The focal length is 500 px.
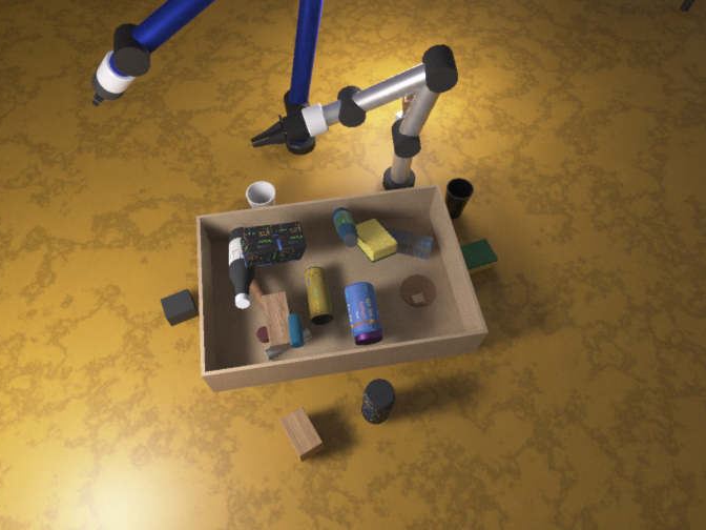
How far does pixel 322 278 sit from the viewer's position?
1198mm

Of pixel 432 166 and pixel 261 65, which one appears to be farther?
pixel 261 65

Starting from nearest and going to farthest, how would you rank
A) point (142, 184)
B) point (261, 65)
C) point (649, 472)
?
1. point (649, 472)
2. point (142, 184)
3. point (261, 65)

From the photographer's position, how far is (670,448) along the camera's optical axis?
108.3 cm

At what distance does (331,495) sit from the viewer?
3.322ft

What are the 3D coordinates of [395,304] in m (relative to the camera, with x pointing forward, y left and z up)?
(1.224, -0.102, -0.096)

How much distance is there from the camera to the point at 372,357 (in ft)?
3.543

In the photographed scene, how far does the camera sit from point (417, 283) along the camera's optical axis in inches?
49.22

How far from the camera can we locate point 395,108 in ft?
5.105

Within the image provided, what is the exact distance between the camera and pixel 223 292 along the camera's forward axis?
4.020 ft

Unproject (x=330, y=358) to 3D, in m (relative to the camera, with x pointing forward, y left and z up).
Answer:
(1.040, 0.048, -0.193)

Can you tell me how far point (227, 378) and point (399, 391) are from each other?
378mm

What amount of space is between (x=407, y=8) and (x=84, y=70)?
1125 millimetres

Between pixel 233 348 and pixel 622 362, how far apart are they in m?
0.889

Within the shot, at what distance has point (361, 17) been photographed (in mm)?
1775

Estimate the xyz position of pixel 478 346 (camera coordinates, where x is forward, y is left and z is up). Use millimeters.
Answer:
(1142, -280, -183)

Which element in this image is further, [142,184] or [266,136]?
[142,184]

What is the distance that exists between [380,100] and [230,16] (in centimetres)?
93.6

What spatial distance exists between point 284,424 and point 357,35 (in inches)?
52.37

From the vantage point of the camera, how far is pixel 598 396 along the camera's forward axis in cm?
113.2

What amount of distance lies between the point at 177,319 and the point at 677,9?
77.71 inches

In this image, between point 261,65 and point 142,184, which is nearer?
point 142,184

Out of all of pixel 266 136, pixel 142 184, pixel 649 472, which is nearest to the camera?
pixel 649 472
